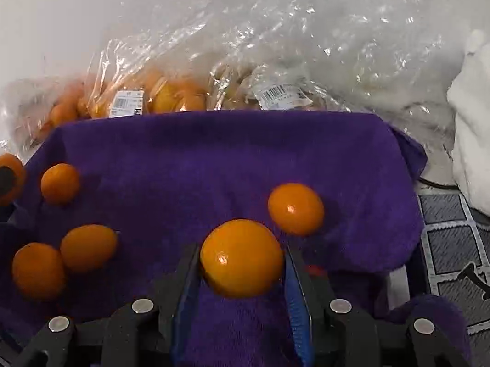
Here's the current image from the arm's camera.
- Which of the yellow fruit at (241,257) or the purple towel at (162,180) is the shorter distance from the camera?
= yellow fruit
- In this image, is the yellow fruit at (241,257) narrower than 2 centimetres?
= Nope
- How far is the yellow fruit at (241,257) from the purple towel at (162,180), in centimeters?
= 14.7
